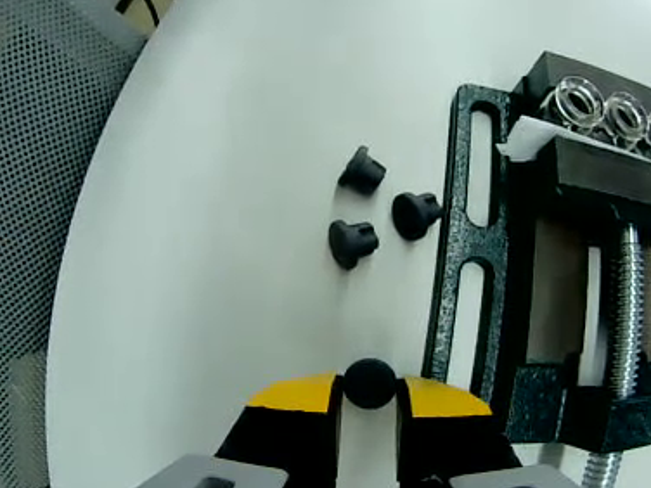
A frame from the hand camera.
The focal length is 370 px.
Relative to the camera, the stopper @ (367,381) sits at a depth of 118 millimeters.
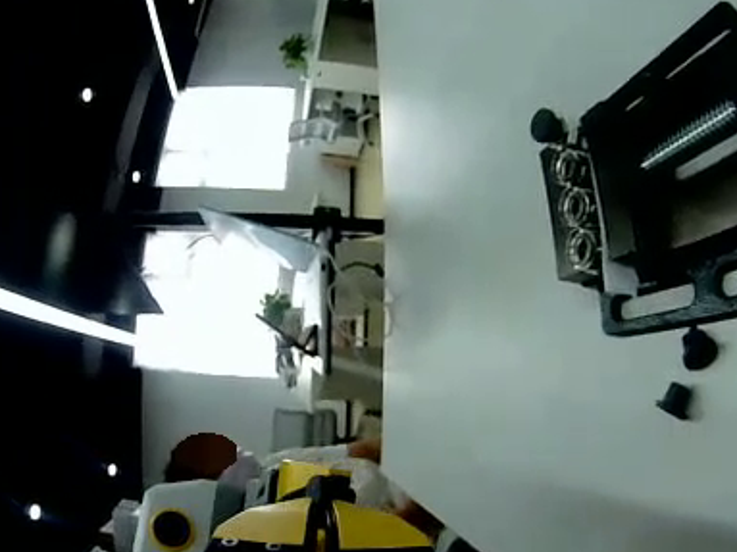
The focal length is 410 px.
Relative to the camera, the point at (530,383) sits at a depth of 283 millimeters.
